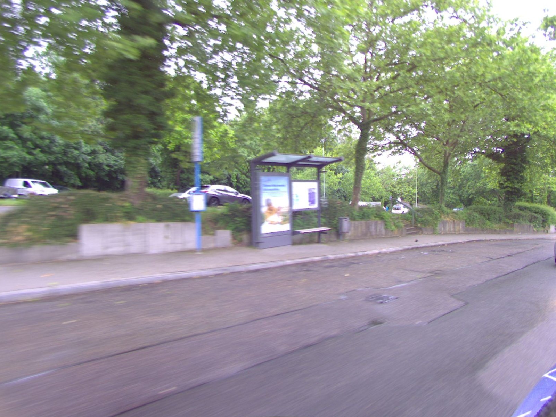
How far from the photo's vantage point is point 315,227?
12983mm

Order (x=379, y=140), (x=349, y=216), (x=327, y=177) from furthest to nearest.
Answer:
(x=327, y=177) → (x=379, y=140) → (x=349, y=216)

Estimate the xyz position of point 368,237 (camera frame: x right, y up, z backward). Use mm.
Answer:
(3837, -1198, -14586)

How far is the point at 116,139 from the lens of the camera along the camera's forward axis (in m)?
8.97

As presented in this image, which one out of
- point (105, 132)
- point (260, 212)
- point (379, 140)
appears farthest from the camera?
point (379, 140)

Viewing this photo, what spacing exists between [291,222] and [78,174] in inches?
1284

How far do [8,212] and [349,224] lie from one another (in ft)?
34.2

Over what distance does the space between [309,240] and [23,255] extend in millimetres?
8467

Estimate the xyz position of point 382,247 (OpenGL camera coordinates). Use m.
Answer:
(3.67, -1.32, -12.11)

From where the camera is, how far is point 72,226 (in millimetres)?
7781

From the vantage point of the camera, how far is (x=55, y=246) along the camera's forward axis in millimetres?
7478

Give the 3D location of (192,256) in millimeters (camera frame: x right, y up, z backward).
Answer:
(-2135, -1162, -8670)

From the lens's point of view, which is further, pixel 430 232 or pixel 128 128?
pixel 430 232

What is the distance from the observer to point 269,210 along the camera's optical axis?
427 inches

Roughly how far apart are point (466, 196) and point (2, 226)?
248ft

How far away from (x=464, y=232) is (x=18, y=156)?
34.5 m

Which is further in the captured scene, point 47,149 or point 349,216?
point 47,149

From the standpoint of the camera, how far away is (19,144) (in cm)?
2841

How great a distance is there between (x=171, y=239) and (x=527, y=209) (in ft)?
104

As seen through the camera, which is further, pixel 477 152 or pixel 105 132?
pixel 477 152

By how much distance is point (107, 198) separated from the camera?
28.2ft

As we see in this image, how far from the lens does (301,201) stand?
12.0 metres

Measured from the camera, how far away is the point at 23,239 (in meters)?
7.20
